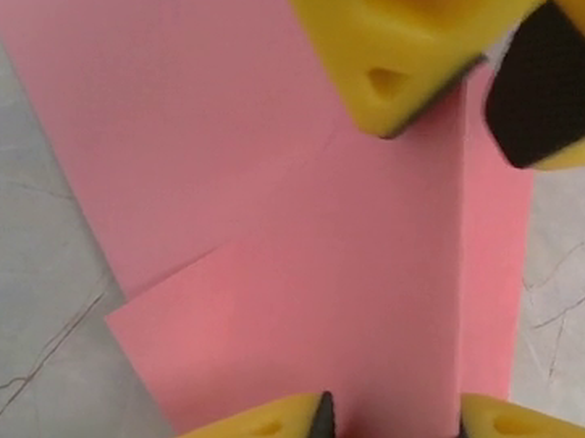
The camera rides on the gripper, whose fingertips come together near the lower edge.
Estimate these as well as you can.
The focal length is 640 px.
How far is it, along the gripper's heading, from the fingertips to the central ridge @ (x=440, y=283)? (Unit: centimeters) 0.6 cm.
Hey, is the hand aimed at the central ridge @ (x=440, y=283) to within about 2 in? Yep.
